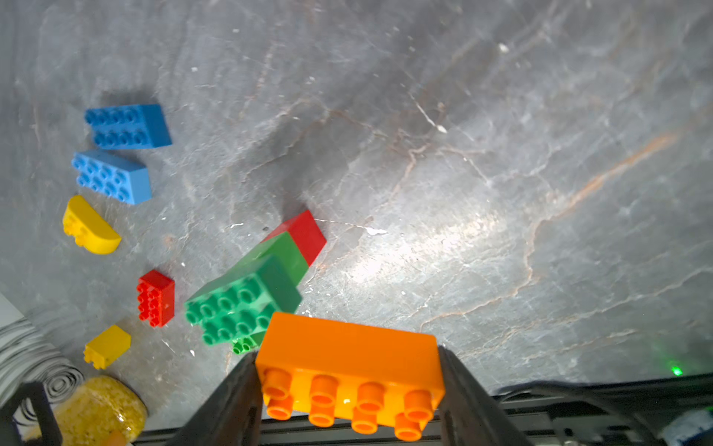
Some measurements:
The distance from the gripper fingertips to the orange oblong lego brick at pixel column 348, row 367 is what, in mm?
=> 12
